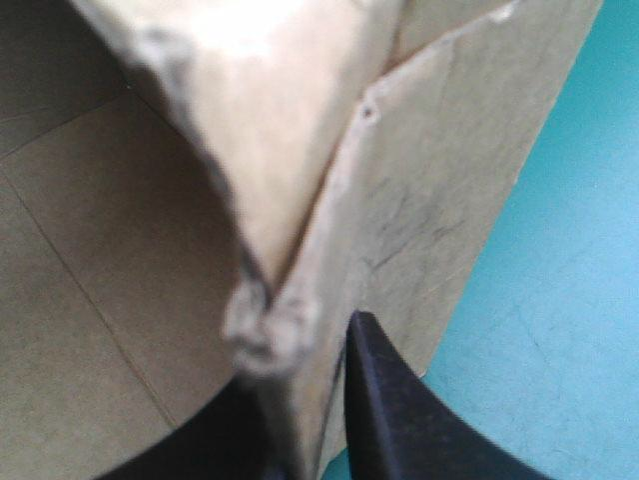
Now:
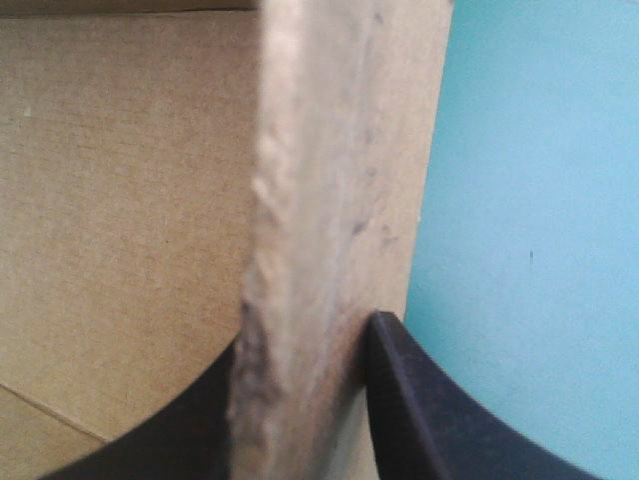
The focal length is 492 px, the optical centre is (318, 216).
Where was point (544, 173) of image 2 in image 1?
out of view
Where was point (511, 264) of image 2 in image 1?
out of view
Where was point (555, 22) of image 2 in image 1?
out of view
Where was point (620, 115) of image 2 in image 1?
out of view
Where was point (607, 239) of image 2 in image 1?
out of view
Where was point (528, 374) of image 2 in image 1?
out of view
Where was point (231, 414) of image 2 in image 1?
on the gripper
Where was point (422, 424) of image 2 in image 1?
on the gripper
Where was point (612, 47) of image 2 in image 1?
out of view
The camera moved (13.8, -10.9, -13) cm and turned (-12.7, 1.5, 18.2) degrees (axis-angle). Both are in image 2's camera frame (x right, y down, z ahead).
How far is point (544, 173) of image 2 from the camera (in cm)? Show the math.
Same point in image 1: out of view, so can't triangulate
Depth ≈ 35.1 cm
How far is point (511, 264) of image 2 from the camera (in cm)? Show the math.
Same point in image 1: out of view, so can't triangulate
Depth ≈ 34.1 cm
